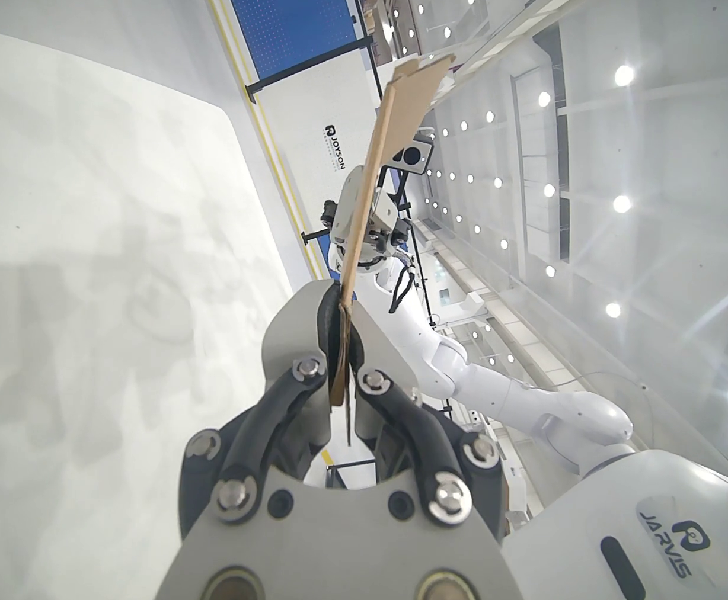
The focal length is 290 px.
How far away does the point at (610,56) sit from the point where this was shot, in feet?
10.3
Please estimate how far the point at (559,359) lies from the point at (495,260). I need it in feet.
7.9
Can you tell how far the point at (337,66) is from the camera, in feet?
7.9
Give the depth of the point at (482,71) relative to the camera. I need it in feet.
17.0
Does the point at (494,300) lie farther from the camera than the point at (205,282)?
yes
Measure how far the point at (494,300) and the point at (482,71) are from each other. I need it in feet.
14.5
